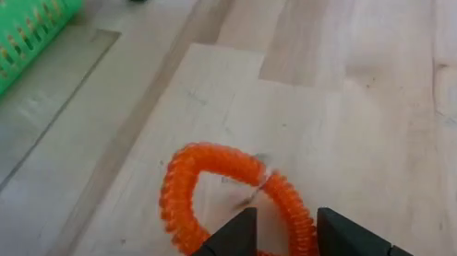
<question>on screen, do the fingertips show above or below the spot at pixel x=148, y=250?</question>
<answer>Above.</answer>
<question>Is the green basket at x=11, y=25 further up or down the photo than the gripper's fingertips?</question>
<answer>Up.</answer>
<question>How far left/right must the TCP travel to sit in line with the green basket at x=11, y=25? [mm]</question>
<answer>132 mm to the left.</answer>
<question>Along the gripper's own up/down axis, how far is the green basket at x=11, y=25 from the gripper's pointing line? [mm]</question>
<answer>71 mm up.</answer>
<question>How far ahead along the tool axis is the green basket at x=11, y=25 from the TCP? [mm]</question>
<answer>62 mm.</answer>
